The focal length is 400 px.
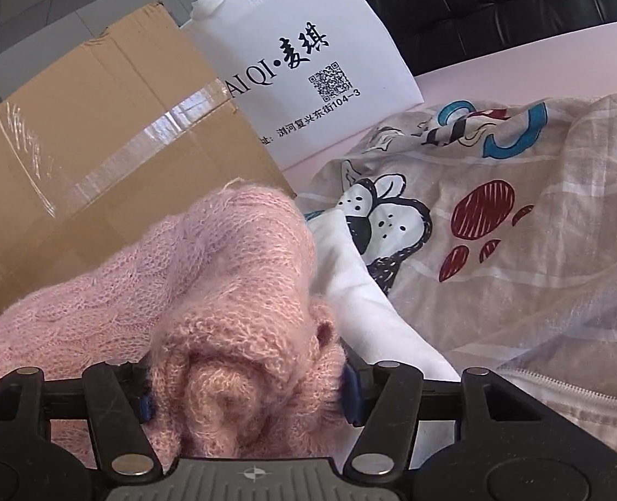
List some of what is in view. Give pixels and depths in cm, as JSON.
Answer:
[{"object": "white shopping bag", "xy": [303, 64], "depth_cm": 48.1}, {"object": "printed sheet", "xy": [538, 240], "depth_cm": 17.0}, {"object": "white garment", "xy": [367, 316], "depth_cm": 16.9}]

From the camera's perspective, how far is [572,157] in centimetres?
17.2

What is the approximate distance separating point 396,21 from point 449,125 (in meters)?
1.415

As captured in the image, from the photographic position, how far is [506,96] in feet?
1.282

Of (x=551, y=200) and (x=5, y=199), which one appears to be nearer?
(x=551, y=200)

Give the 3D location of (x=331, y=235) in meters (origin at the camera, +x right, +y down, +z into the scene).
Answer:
(0.013, -0.008, 0.232)

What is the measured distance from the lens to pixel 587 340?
4.92 inches

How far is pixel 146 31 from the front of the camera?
35.6 cm

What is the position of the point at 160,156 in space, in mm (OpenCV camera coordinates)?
(-145, -94, 380)

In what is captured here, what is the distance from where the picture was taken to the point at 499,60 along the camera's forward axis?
50.0 centimetres

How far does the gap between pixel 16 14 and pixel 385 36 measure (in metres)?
3.691

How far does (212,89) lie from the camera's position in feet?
1.296

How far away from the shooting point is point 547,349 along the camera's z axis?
0.444ft

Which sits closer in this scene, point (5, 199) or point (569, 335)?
point (569, 335)

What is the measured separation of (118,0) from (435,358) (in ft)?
15.894

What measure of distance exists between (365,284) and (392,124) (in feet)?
0.782

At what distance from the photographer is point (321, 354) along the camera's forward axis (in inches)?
4.37

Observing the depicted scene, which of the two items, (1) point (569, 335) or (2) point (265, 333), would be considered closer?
(2) point (265, 333)
